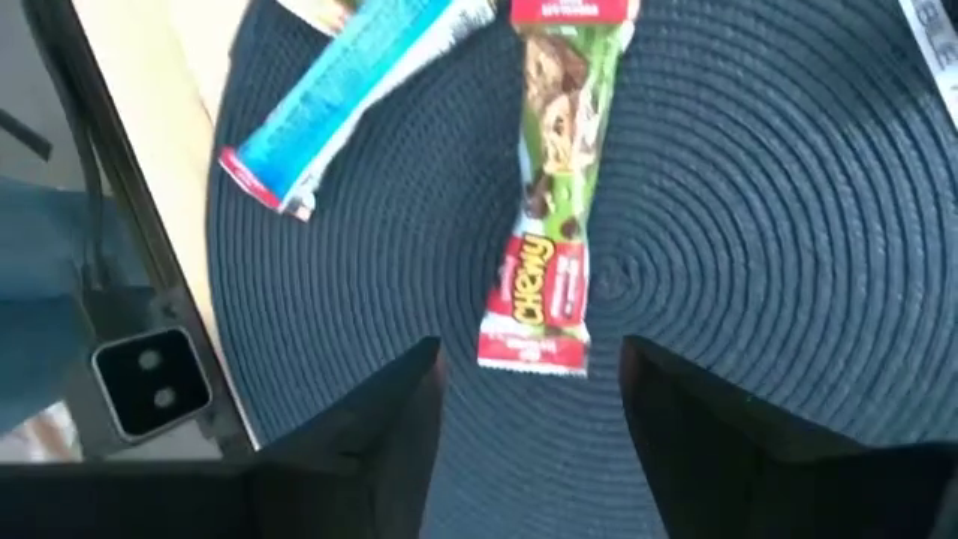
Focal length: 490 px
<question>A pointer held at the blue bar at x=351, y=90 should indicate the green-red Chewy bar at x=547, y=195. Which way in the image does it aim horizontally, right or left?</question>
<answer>Right</answer>
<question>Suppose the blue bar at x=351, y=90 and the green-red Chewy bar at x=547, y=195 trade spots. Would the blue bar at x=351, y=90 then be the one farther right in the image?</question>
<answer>Yes</answer>
